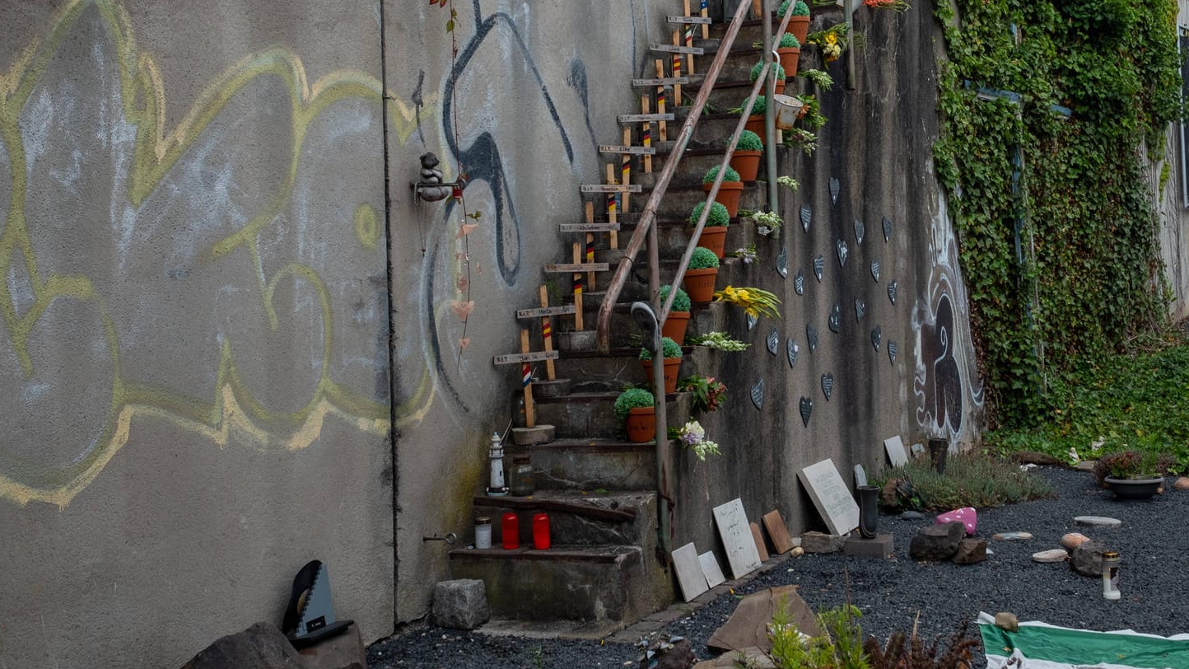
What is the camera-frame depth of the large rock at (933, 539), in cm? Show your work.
Edges: (910, 541), (961, 541)
Physical size across the line of sight: about 29.0 cm
Size in the image = 961 - 910 = 51 px
Focal length: about 1220 px
Distance = focal length * physical size / size in the image = 1220 * 29.0 / 51 = 693.7 cm
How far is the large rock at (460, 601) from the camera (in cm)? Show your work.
Edges: (431, 605), (488, 605)
Physical size across the line of sight: about 25.9 cm
Size in the image = 488 - 431 = 57 px
Distance = focal length * physical size / size in the image = 1220 * 25.9 / 57 = 554.4 cm
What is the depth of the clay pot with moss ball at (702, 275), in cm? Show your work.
Edges: (706, 247), (695, 303)
Physical size across the line of sight: about 30.7 cm
Size in the image = sqrt((706 - 695)^2 + (303 - 247)^2) = 57 px
Distance = focal length * physical size / size in the image = 1220 * 30.7 / 57 = 657.1 cm
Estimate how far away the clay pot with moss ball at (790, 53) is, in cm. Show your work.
Edges: (788, 32), (788, 78)
Physical size across the line of sight: about 29.6 cm
Size in the image = 78 - 32 = 46 px
Distance = focal length * physical size / size in the image = 1220 * 29.6 / 46 = 785.0 cm
